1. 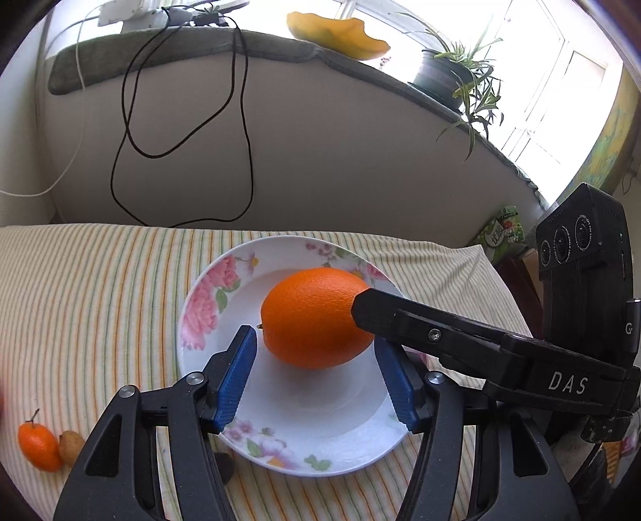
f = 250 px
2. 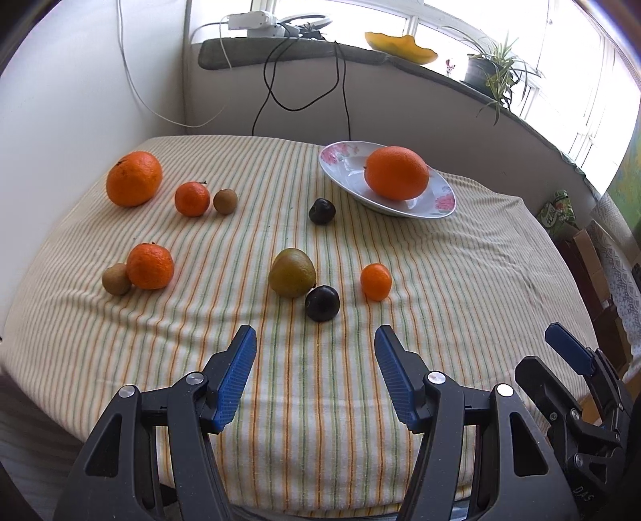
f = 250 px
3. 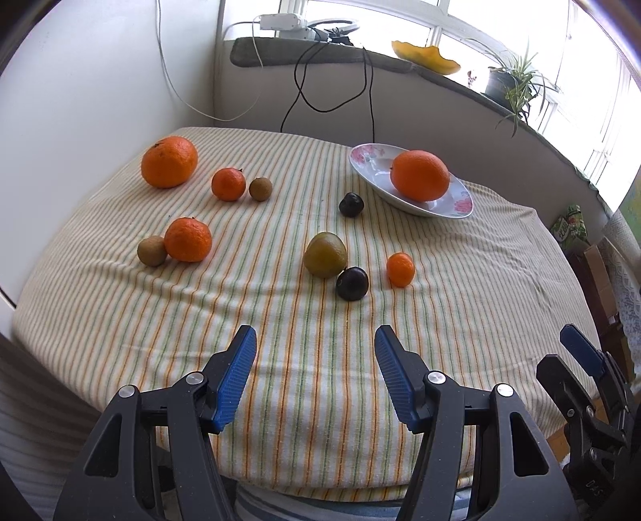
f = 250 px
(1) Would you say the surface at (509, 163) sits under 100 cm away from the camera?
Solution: Yep
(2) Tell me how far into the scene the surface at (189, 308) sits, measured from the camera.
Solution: 15.5 cm
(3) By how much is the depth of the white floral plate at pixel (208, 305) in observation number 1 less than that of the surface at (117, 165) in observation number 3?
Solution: 12.1 cm
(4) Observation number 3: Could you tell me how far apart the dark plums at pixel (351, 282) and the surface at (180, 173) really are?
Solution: 22.7 cm
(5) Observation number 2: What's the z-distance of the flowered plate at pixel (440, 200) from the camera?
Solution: 27.3 cm
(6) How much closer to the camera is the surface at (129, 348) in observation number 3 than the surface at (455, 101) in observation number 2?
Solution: 29.6 cm
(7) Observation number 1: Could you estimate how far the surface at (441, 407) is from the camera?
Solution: 5.6 cm
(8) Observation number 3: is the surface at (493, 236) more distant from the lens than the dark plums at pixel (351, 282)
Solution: Yep
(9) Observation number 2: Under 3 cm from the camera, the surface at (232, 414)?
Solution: Nope
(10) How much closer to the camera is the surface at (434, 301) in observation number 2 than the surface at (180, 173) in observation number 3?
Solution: 4.6 cm
